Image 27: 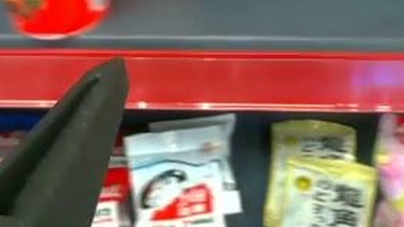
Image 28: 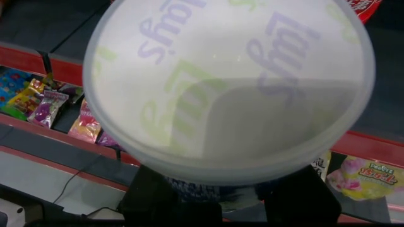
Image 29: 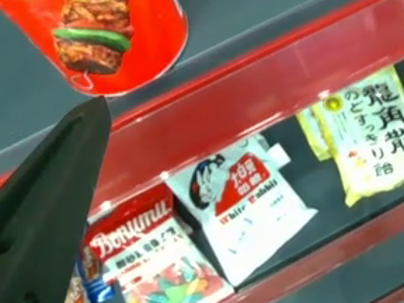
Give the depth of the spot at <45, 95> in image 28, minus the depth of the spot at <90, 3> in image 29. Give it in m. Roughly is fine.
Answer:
0.61 metres
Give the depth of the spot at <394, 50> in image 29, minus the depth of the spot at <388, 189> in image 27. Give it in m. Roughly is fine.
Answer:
-0.36 metres
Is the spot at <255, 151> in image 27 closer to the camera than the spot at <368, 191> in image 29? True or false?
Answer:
false
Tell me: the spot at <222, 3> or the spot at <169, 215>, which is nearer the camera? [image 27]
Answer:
the spot at <222, 3>
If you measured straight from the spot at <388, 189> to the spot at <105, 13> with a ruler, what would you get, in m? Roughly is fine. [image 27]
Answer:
around 0.41 metres
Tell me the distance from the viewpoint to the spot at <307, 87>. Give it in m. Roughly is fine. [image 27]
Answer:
around 0.32 metres
